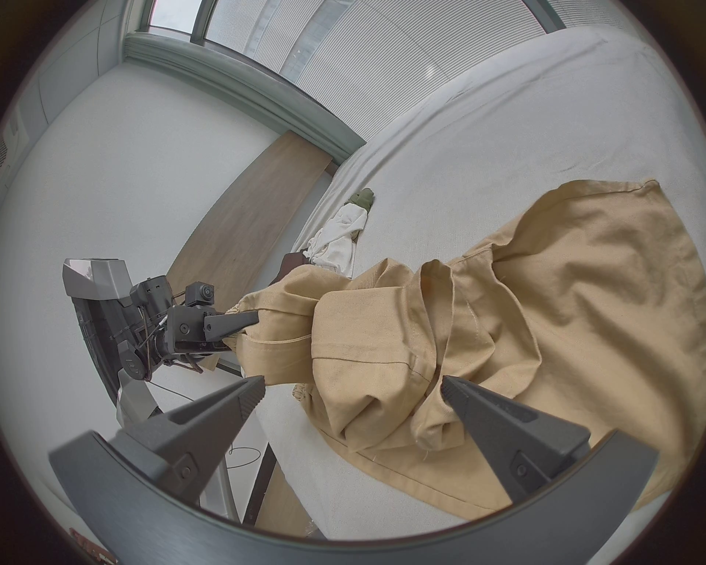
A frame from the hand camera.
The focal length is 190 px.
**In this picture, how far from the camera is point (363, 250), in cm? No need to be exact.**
~37 cm

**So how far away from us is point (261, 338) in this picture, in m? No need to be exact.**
~0.16 m

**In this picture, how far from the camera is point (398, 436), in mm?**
~115 mm

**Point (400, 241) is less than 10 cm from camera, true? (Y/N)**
N

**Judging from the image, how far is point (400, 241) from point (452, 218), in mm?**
~89 mm

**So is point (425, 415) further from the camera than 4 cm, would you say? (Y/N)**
Y

